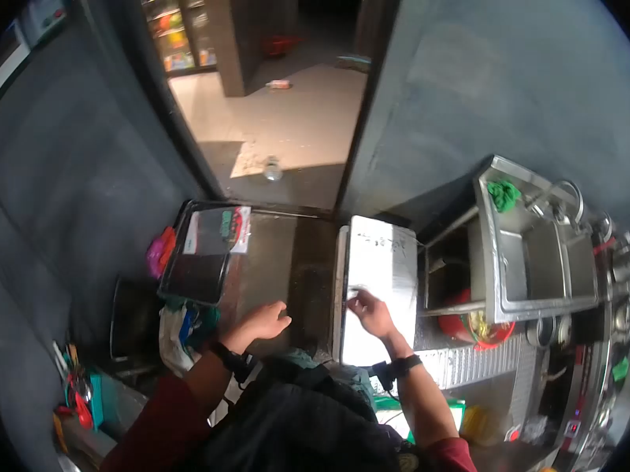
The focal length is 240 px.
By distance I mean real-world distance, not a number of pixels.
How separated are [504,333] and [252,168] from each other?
7.065 feet

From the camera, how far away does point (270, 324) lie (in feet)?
1.583

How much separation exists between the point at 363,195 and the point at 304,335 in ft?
2.727

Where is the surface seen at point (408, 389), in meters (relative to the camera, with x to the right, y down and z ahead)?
(0.175, 0.287, 0.362)

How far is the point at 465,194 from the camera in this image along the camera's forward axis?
101.5 cm

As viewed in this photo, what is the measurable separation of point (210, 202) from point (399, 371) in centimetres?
133.4

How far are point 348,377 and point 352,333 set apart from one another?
0.243 m

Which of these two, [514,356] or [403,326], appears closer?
[403,326]

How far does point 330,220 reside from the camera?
60.88 inches

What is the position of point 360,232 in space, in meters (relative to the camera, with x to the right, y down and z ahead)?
(0.215, -0.017, 1.138)

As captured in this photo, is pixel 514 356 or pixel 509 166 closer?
pixel 509 166

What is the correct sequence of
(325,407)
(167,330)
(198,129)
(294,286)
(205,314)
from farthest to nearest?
(198,129)
(294,286)
(205,314)
(167,330)
(325,407)

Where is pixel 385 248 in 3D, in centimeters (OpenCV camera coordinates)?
(35.2, 6.2, 116.5)

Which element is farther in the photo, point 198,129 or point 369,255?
point 198,129

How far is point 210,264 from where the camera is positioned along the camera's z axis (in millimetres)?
1211

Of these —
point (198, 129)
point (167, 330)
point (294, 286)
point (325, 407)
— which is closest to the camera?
point (325, 407)

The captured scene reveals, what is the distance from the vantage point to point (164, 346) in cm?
100.3

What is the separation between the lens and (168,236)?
1.179 metres

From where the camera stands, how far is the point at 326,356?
1267 millimetres

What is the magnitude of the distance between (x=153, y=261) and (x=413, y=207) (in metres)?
1.449

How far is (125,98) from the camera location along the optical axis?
2.353 feet

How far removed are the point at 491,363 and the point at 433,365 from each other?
58.6cm

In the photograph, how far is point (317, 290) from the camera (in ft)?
4.645
